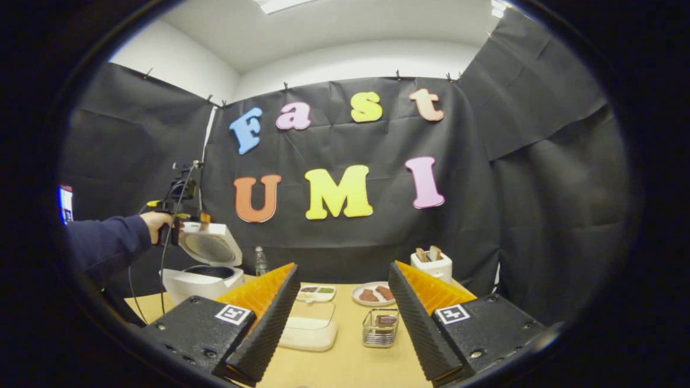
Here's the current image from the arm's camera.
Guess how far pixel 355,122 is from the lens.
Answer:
Roughly 107.5cm.
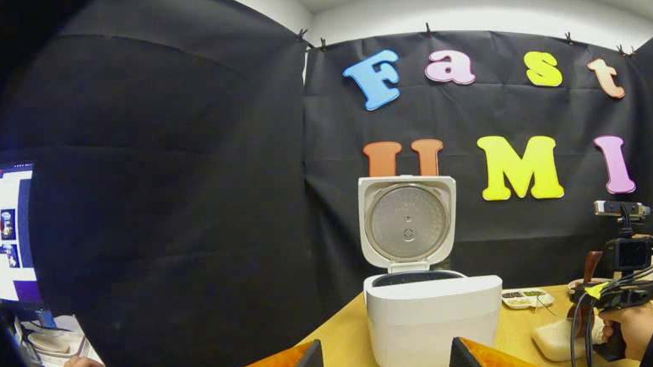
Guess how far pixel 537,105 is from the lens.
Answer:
Roughly 81.5cm.
